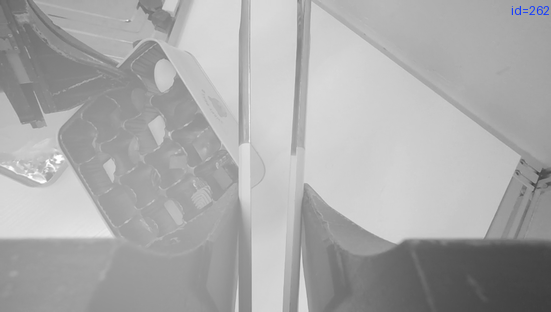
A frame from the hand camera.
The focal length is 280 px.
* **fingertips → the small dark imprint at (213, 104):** 6.5 in.
